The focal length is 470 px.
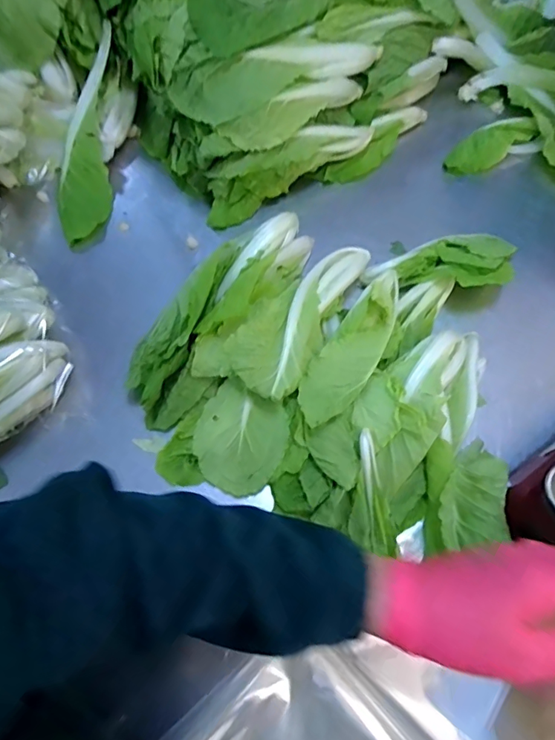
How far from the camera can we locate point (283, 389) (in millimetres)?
494

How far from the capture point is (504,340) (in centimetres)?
58.2

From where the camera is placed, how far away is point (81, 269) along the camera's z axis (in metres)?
0.615

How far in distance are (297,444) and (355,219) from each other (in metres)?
0.343

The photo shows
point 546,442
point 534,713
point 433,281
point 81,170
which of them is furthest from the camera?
point 81,170

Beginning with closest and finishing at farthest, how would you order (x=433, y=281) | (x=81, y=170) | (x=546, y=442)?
(x=546, y=442) → (x=433, y=281) → (x=81, y=170)

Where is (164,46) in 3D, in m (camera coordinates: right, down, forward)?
(-0.137, -0.392, 0.569)

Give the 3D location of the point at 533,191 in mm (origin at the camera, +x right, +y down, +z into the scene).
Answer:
(357, -249, 655)

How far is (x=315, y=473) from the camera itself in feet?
1.610

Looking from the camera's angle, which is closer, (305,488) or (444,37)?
(305,488)

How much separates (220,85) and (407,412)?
43.8 cm

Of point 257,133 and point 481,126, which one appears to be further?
point 481,126

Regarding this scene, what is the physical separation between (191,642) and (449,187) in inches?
25.85

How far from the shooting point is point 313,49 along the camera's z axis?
22.86 inches

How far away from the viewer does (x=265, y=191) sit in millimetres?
623

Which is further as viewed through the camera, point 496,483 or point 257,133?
point 257,133

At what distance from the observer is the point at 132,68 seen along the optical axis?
2.084ft

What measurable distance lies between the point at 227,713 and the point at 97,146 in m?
0.685

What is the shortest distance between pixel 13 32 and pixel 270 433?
0.628m

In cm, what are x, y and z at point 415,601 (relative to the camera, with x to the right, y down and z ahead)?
(7.9, 13.4, 27.2)

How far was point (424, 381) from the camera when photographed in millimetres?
499

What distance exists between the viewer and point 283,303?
20.93 inches

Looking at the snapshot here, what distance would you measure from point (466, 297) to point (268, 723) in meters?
0.515
